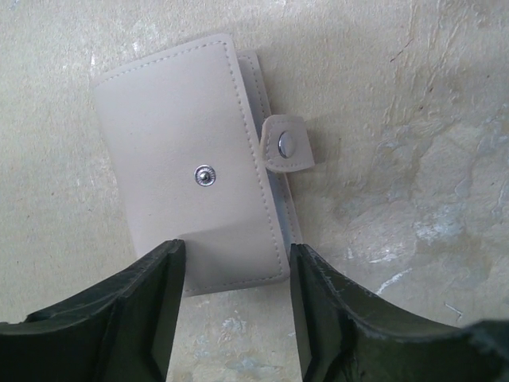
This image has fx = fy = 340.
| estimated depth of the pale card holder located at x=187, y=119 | 13.9 centimetres |
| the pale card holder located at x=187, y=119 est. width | 8.3 centimetres |
